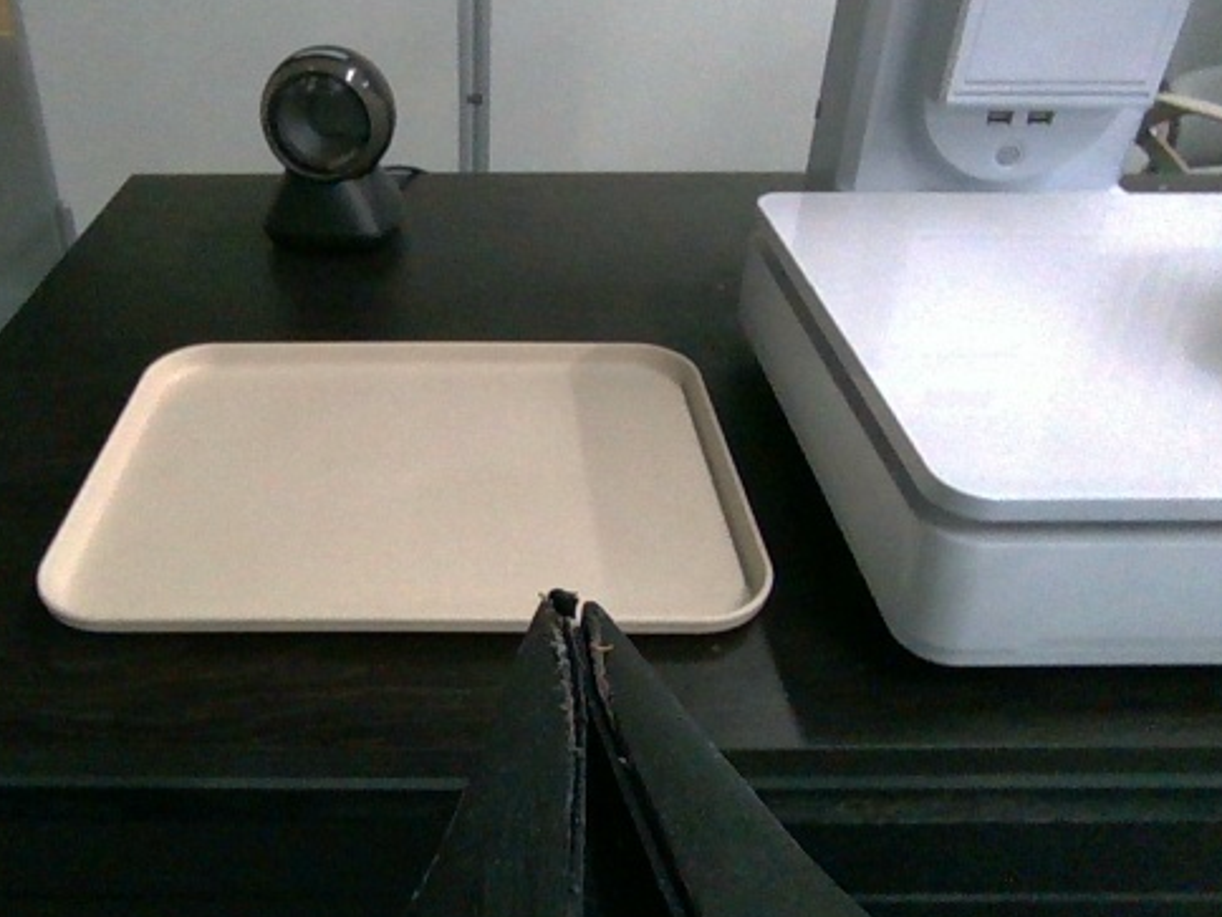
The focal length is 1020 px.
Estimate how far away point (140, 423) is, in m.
0.53
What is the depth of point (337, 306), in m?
0.65
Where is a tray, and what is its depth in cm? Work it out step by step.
Position in the image: (281, 486)
Edges: (84, 487), (741, 487)
Apparent size = 741 − 84 = 657 px
Physical size ≈ 30.0 cm
Depth = focal length × physical size / apparent size = 1020 × 30.0 / 657 = 46.6 cm
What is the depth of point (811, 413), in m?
0.46
